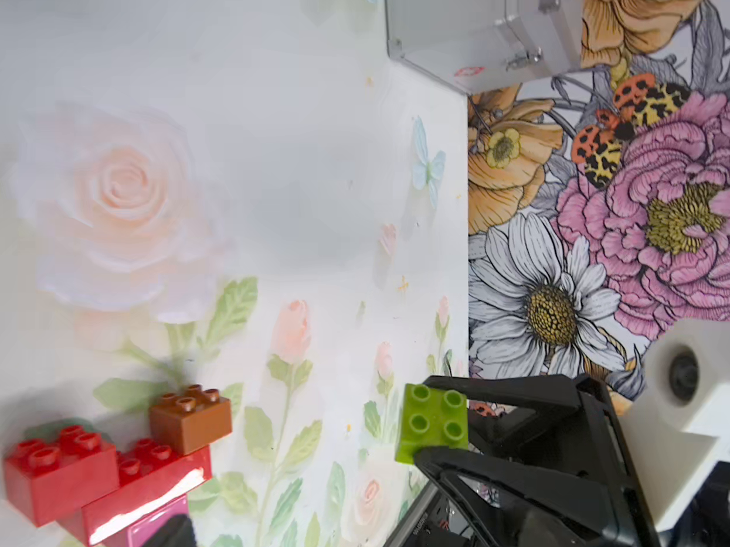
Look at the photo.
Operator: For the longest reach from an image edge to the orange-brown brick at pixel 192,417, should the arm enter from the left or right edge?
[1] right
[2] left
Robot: [1]
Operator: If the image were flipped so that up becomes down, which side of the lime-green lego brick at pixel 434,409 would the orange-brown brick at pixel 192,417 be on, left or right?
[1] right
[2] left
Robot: [2]
